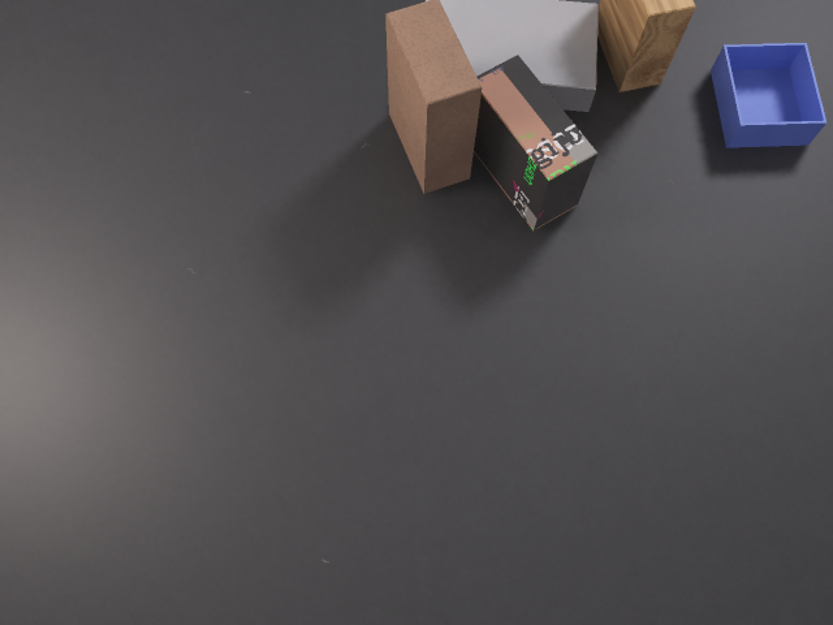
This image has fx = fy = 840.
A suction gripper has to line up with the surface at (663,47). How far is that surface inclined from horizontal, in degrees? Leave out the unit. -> 90
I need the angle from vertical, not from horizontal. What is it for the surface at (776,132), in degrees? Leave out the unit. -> 0
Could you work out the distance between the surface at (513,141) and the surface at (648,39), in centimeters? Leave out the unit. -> 13
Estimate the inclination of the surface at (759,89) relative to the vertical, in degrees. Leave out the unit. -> 90
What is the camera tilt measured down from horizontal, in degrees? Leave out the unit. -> 69
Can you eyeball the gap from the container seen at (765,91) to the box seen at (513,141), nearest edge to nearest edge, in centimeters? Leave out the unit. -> 12
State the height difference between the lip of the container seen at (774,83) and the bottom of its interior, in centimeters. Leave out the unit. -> 3
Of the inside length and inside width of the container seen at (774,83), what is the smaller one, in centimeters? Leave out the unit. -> 6
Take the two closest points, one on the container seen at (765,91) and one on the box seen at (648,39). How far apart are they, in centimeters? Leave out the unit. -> 4
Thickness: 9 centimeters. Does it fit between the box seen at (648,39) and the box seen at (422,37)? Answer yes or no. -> yes
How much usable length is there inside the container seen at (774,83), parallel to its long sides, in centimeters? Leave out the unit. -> 7
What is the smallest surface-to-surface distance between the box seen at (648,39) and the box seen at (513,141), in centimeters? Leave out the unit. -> 8
